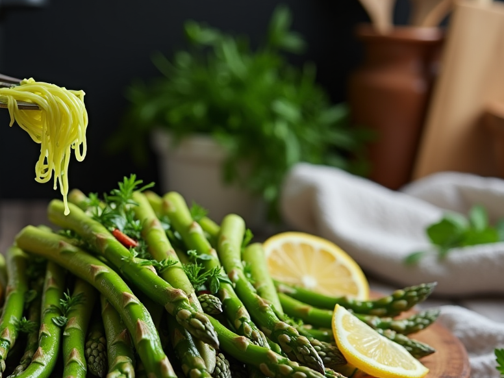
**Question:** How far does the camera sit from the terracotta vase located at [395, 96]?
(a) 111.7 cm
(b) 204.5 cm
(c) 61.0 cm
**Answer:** (a) 111.7 cm

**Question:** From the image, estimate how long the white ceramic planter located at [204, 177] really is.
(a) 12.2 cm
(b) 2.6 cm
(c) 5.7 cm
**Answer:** (a) 12.2 cm

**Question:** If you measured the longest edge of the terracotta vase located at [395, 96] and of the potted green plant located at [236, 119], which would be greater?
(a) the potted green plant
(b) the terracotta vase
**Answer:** (a) the potted green plant

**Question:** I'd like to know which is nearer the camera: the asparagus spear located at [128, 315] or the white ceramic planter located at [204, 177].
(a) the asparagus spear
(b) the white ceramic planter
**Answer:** (a) the asparagus spear

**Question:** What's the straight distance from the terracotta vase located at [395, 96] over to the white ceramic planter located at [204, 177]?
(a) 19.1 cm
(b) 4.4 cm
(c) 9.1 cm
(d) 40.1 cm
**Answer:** (a) 19.1 cm

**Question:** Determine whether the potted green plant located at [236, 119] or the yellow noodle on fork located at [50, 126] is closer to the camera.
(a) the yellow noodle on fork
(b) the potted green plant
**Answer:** (a) the yellow noodle on fork

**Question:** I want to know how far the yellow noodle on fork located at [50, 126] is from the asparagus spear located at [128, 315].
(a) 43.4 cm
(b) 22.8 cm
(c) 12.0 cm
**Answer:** (c) 12.0 cm

